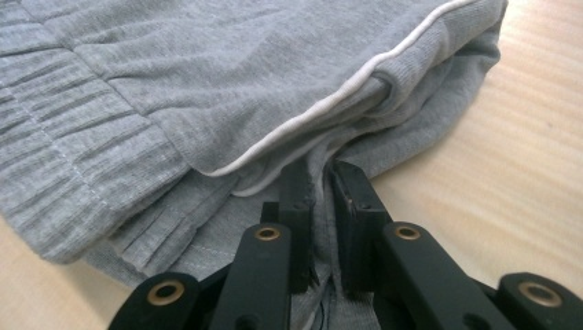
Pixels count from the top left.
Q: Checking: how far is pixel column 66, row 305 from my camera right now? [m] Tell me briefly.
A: Looks like 0.104 metres.
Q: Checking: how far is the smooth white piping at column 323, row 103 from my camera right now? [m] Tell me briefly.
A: Looks like 0.088 metres.
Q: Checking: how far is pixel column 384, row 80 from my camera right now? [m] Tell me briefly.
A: Looks like 0.091 metres.
